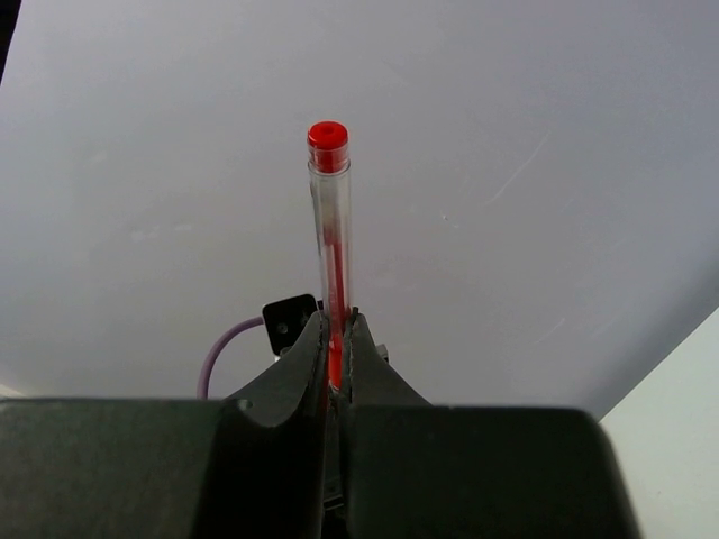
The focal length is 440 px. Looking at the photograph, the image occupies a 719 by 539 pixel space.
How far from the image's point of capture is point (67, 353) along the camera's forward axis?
27.26 inches

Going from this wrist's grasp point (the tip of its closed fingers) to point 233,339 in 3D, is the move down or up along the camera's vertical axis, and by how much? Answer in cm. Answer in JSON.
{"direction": "down", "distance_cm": 8.0}

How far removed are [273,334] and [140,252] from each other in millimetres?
390

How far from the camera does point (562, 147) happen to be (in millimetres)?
539

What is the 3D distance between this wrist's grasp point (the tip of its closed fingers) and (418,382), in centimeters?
55.6

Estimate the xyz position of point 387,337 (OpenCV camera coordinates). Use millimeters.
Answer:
(40, 91, 652)

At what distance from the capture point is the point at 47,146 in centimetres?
57.0

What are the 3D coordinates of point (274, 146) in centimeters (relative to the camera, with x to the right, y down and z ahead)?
(-10.8, -16.4, 55.5)

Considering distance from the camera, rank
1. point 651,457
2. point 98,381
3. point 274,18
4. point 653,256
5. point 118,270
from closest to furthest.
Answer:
point 274,18, point 651,457, point 653,256, point 118,270, point 98,381

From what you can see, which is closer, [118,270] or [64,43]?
[64,43]

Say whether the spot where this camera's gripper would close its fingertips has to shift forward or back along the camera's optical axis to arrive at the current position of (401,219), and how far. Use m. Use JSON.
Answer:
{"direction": "forward", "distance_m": 0.434}

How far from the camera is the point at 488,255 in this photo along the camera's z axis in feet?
1.957

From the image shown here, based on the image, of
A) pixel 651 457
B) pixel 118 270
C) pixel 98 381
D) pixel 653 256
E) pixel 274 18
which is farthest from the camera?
pixel 98 381

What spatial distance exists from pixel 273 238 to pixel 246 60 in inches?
8.74

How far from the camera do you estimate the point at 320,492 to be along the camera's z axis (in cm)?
7.6

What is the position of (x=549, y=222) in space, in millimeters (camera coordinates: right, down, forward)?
(249, -70, 575)

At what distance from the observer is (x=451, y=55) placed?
1.666 feet

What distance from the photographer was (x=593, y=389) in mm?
663

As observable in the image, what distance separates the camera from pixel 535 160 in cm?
54.7

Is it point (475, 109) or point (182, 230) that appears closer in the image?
point (475, 109)

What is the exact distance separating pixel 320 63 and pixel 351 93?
4.9 centimetres

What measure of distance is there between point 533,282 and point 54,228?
0.674m

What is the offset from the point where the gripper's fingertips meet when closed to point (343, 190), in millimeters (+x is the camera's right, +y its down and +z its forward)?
(2, -36, -48)

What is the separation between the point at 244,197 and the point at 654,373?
608 mm

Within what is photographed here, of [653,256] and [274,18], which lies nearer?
[274,18]

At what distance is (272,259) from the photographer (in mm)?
612

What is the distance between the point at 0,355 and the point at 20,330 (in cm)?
6.7
